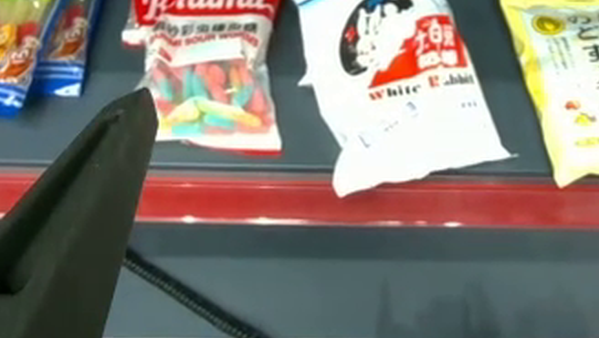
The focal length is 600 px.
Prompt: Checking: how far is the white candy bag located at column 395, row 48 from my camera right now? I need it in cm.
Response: 44.3 centimeters

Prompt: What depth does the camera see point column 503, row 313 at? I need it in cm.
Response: 75.1 centimeters

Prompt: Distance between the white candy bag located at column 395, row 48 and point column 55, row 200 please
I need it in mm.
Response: 376 millimeters

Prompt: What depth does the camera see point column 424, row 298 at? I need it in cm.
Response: 76.9 centimeters

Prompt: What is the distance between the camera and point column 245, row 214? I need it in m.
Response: 0.461 meters

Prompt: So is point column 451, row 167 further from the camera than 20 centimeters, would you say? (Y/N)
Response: Y

